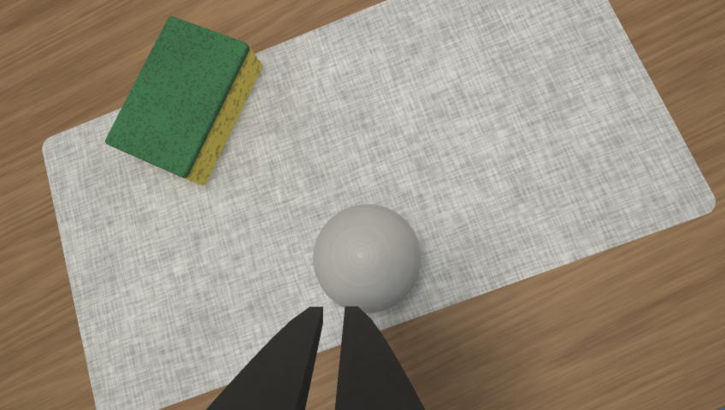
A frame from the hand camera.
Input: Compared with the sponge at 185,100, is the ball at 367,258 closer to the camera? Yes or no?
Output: yes
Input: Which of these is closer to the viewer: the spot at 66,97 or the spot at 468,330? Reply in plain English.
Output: I'd say the spot at 468,330.
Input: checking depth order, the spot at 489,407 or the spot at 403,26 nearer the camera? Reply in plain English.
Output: the spot at 489,407
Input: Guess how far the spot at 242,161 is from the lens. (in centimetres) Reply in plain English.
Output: The spot at 242,161 sits about 32.0 centimeters away.
